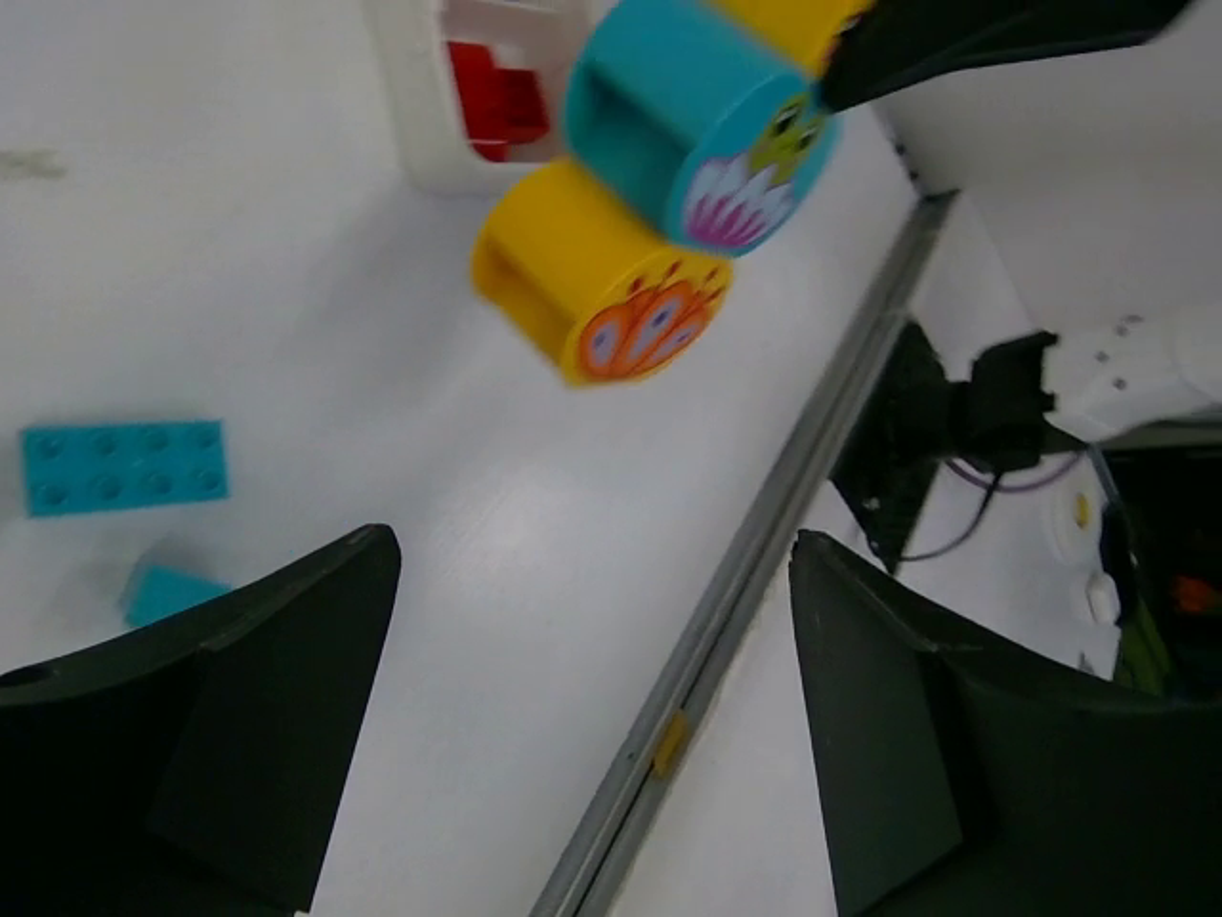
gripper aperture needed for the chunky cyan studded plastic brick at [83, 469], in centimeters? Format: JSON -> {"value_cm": 3.0}
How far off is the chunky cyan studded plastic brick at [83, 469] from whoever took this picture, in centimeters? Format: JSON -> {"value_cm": 25.8}
